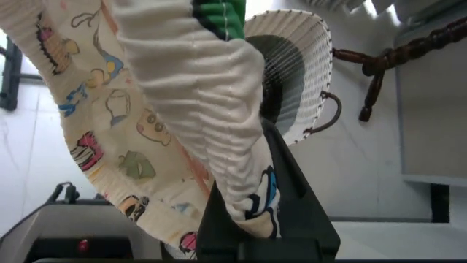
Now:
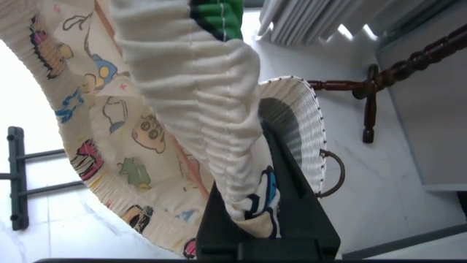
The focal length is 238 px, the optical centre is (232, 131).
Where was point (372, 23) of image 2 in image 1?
[399, 5]
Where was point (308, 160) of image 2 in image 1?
[306, 104]
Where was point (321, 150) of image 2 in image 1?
[322, 92]
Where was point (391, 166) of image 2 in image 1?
[378, 150]
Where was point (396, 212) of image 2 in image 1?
[371, 192]
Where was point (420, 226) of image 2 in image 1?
[389, 210]
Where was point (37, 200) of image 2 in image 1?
[30, 86]
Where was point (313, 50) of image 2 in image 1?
[335, 18]
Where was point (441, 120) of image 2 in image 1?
[438, 113]
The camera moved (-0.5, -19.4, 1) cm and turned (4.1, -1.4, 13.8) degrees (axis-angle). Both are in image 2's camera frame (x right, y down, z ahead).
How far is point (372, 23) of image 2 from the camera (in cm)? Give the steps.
In image 1: (399, 5)
Lens distortion: small
With the camera's turn undone = (399, 5) rotated by (-4.1, 1.4, -13.8) degrees = (369, -11)
Parallax in y = -11 - 23 = -34 px
Pixels from centre = -11 - 131 = -142 px
Depth = (focal length * move down - pixels from centre * move ahead) / parallax = (238 * (-19.4) - (-142) * 1) / (-34) = (-4617.2 - (-142)) / (-34) = -4475.2 / (-34) = 131.6 cm
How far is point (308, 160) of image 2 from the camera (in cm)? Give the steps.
In image 1: (306, 104)
Lens distortion: small
With the camera's turn undone = (306, 104) rotated by (-4.1, 1.4, -13.8) degrees = (305, 103)
Parallax in y = 103 - 160 = -57 px
Pixels from centre = 103 - 131 = -28 px
Depth = (focal length * move down - pixels from centre * move ahead) / parallax = (238 * (-19.4) - (-28) * 1) / (-57) = (-4617.2 - (-28)) / (-57) = -4589.2 / (-57) = 80.5 cm
